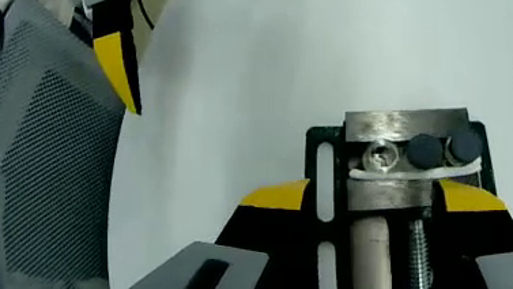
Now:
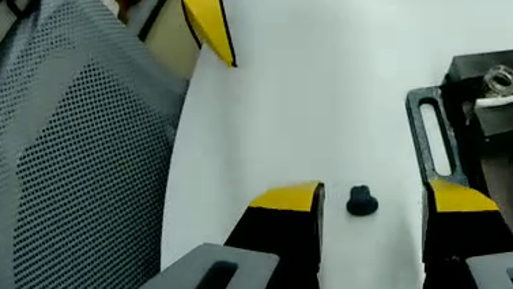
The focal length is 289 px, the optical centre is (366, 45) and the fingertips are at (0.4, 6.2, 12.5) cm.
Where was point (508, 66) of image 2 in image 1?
[402, 136]
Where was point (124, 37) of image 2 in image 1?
[75, 46]
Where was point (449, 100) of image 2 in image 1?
[340, 152]
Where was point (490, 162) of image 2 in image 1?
[358, 228]
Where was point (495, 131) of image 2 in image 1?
[360, 207]
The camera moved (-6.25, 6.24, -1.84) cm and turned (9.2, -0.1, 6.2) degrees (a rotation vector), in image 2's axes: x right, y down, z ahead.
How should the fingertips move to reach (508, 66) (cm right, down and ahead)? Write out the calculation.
In image 1: (402, 136)
Lens distortion: large, but it has little effect on this depth
Without the rotation = (402, 136) rotated by (-9.2, 0.1, -6.2) degrees = (418, 185)
Parallax in y = 185 - 66 = 119 px
Pixels from centre = 185 - 45 = 140 px
Depth = (focal length * move down - pixels from centre * move ahead) / parallax = (289 * 6.24 - 140 * (-1.84)) / 119 = (1803.36 - (-257.6)) / 119 = 2060.96 / 119 = 17.3 cm
Right of the camera: about 9.3 cm
Down from the camera: about 1.3 cm
From the fingertips = (right, down, depth) - fingertips = (9.3, 1.3, 17.3) - (0.4, 6.2, 12.5) = (8.9, -4.9, 4.8) cm
Would the fingertips close on that exact spot? no
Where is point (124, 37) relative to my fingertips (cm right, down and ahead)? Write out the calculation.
In image 1: (75, 46)
Lens distortion: too large to triangulate
Depth by eye: about 17.7 cm
Right of the camera: about -20.0 cm
Down from the camera: about -0.7 cm
From the fingertips = (right, down, depth) - fingertips = (-20.0, -0.7, 17.7) - (0.4, 6.2, 12.5) = (-20.4, -6.9, 5.2) cm
Would the fingertips close on that exact spot? no
